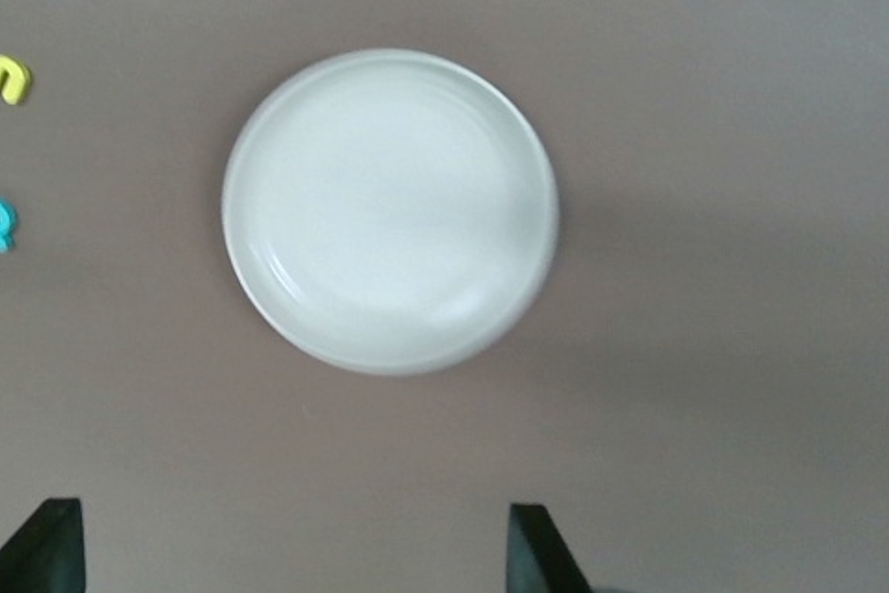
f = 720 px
**Question:** How much should the claw move across and up or down to aim at the beige plate seen at (x=392, y=209)? In centimetres, please.
**Answer:** right by 4.0 centimetres / up by 5.5 centimetres

**Question:** Ignoring left-right and up-down, how far ahead of the fingers along the tool axis is the beige plate seen at (x=392, y=209)? In centimetres, please.
**Answer:** 29.5 centimetres

